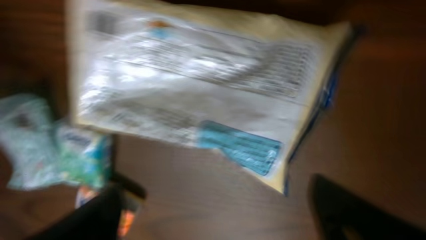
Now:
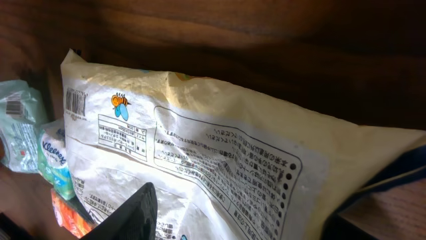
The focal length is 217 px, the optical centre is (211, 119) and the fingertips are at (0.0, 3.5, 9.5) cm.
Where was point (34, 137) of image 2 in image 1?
[50, 144]
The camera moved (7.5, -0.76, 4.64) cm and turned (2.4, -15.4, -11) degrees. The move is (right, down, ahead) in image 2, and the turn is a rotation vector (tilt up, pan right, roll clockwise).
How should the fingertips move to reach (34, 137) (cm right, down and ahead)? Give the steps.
Match in image 1: (50, 144)
Lens distortion: small
Without the rotation = (50, 144) rotated by (-2.4, 15.4, 11) degrees = (124, 127)
Parallax in x = 124 - 34 = 90 px
Pixels from centre = 124 - 211 = -87 px
Depth = (focal length * move right - pixels from centre * move ahead) / parallax = (217 * 7.5 - (-87) * 4.64) / 90 = (1627.5 - (-403.68)) / 90 = 2031.18 / 90 = 22.6 cm
Right of the camera: about -18.7 cm
Down from the camera: about 1.9 cm
Offset = (right, down, depth) - fingertips = (-18.7, 1.9, 22.6) - (0.0, 3.5, 9.5) = (-18.7, -1.6, 13.1) cm
Would closing now pinch that exact spot? no
